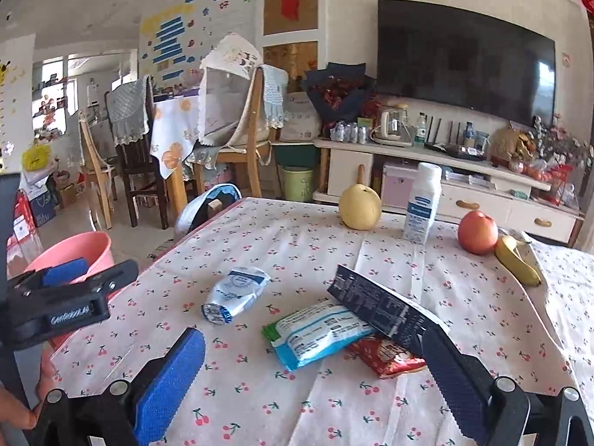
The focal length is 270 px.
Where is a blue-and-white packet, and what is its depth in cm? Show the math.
Position in the image: (318, 332)
Edge pixels: (275, 352), (353, 313)
Apparent size = sqrt((353 - 275)**2 + (352 - 313)**2) = 87 px
Physical size ~ 8.6 cm
Depth = focal length * physical size / apparent size = 270 * 8.6 / 87 = 26.7 cm
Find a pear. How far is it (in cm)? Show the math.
Position in the image: (360, 210)
Edge pixels: (360, 184), (360, 230)
Apparent size = 230 - 184 = 46 px
Physical size ~ 8.2 cm
Depth = focal length * physical size / apparent size = 270 * 8.2 / 46 = 48.1 cm
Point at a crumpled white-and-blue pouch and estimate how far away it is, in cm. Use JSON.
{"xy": [237, 293], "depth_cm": 30.0}
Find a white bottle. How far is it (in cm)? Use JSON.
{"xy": [423, 203], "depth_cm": 41.3}
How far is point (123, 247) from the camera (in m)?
1.34
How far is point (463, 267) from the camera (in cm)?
38.4
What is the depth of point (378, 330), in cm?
25.8
